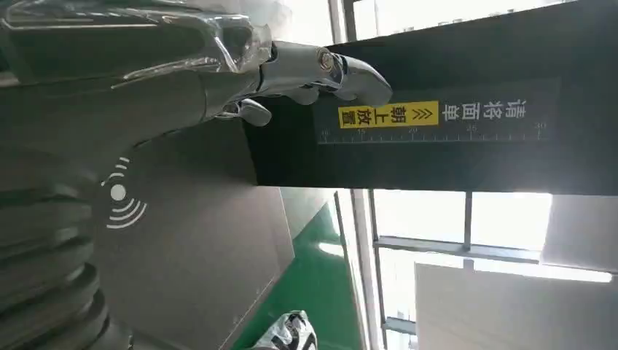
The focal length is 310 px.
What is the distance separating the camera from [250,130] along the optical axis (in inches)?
14.47

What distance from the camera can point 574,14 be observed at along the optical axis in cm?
21.9

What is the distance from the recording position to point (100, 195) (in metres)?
0.223

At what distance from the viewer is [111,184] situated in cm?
23.0

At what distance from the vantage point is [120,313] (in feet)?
0.757

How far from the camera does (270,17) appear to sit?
46.4 centimetres

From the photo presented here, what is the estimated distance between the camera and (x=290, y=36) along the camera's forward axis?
53.7 cm
